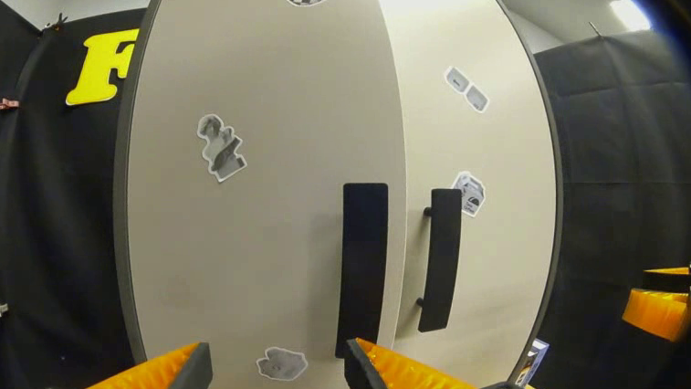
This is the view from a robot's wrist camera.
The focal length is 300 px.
[request] Please report the distance between the lens and the spot at pixel <163, 371>. Give it in centimetres.
[reply] 8.6 centimeters.
[request] i need the depth for the spot at pixel <53, 66>
Give it in centimetres.
[reply] 49.8 centimeters.
[request] i need the depth for the spot at pixel <82, 201>
Give it in centimetres.
[reply] 55.1 centimeters.
[request] Need depth of the spot at pixel <54, 300> from the camera. Give it in centimetres.
[reply] 46.4 centimeters.
[request] i need the depth for the spot at pixel <92, 201>
Give it in centimetres.
[reply] 56.6 centimeters.
[request] How far from the camera would you say the spot at pixel <72, 341> is, in centimetres?
[reply] 46.6 centimeters.
[request] Range to the spot at pixel <58, 102>, in centimetres?
[reply] 51.7 centimeters.
